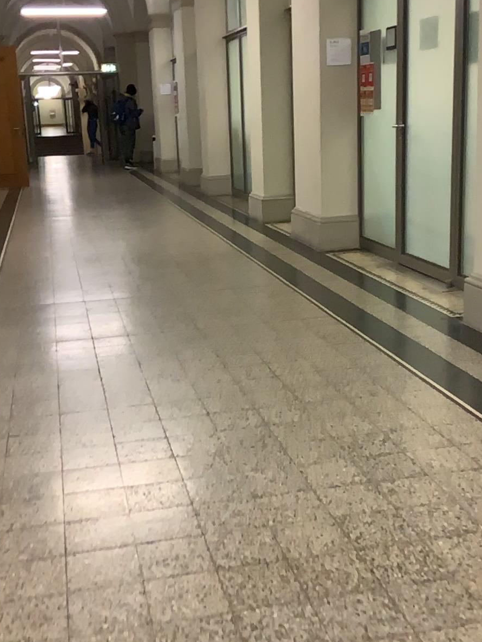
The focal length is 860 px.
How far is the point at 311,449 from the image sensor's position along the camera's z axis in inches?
125

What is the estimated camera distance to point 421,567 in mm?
2337

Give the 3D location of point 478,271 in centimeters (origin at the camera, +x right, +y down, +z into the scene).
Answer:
(131, -28, 476)

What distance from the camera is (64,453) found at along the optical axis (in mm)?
3201

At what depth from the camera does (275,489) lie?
285 centimetres

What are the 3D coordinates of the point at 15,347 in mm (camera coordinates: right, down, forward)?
(-1193, 143, 4559)

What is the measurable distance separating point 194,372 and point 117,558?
1742 mm

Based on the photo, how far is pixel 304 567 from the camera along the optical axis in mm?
2368

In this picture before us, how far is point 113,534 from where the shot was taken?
8.45 ft

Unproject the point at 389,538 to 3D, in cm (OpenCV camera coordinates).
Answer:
(42, 62, 249)

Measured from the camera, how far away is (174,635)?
2082 millimetres

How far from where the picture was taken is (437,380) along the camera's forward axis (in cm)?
386

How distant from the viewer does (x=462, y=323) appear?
15.5ft
